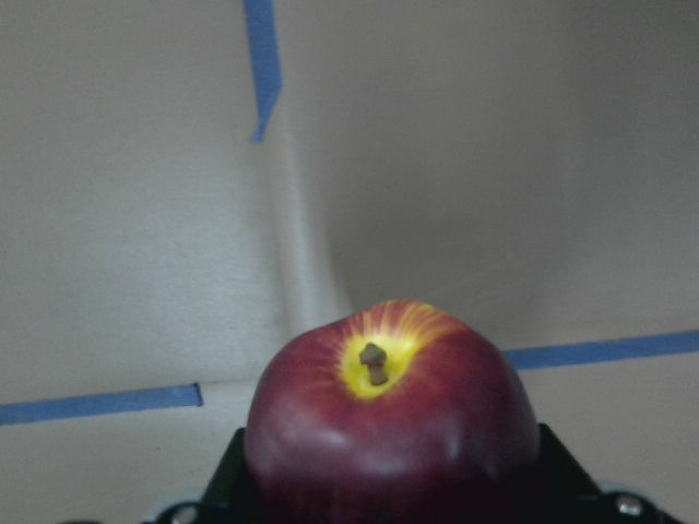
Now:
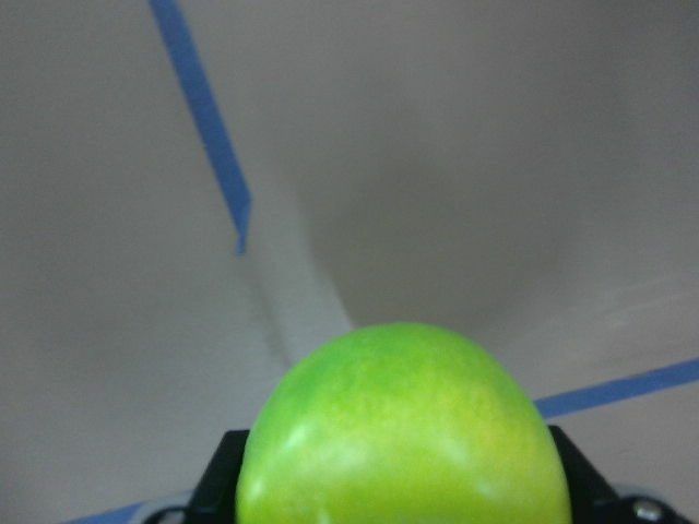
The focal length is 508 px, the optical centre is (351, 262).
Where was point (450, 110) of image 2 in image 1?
[498, 40]
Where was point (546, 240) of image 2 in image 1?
[556, 190]
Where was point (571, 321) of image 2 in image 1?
[560, 274]
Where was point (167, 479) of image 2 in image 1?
[120, 371]
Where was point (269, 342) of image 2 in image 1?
[264, 241]
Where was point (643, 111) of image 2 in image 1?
[669, 85]
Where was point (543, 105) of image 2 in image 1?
[583, 56]
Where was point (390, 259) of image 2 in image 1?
[406, 178]
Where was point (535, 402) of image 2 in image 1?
[509, 348]
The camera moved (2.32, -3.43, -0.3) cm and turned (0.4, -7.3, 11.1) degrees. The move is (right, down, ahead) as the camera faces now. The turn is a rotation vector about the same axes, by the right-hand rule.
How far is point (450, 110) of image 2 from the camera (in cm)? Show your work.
Same point in image 1: (498, 40)
Lens distortion: small
Corrected for the turn = (498, 40) rotated by (-0.4, 7.3, -11.1) degrees = (522, 4)
Shift in y = 4 − 110 = -106 px
Pixels from centre = 4 − 262 = -258 px
Depth = (focal length × move down − pixels from centre × move ahead) / shift = (508 × (-3.43) − (-258) × (-0.3)) / (-106) = (-1742.44 − 77.4) / (-106) = -1819.84 / (-106) = 17.2 cm
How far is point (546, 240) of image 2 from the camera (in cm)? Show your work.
Same point in image 1: (556, 190)
Lens distortion: small
Corrected for the turn = (556, 190) rotated by (-0.4, 7.3, -11.1) degrees = (616, 142)
Shift in y = 142 − 240 = -98 px
Pixels from centre = 142 − 262 = -120 px
Depth = (focal length × move down − pixels from centre × move ahead) / shift = (508 × (-3.43) − (-120) × (-0.3)) / (-98) = (-1742.44 − 36) / (-98) = -1778.44 / (-98) = 18.1 cm
